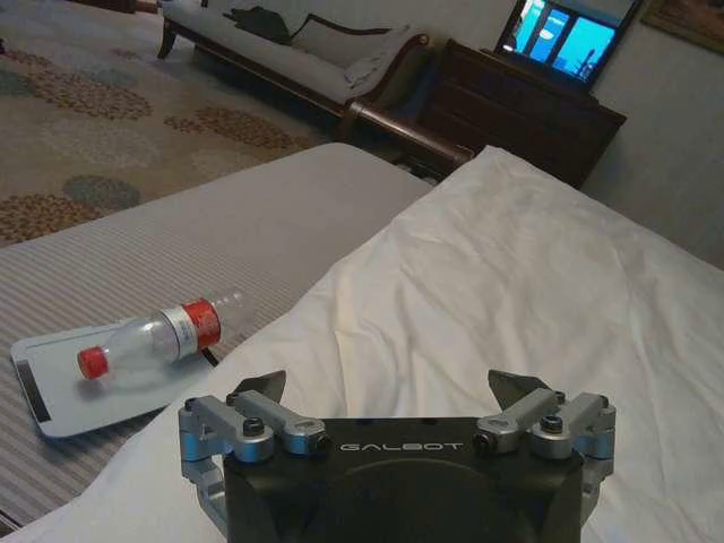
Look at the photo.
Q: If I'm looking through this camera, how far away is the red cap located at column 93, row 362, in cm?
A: 45.4 centimeters
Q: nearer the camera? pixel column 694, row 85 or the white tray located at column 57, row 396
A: the white tray located at column 57, row 396
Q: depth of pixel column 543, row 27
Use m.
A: 2.861 meters
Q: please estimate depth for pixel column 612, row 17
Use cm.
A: 272.4 centimeters
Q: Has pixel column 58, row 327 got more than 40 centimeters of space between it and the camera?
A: yes
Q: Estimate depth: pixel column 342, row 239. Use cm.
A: 99.1 centimeters
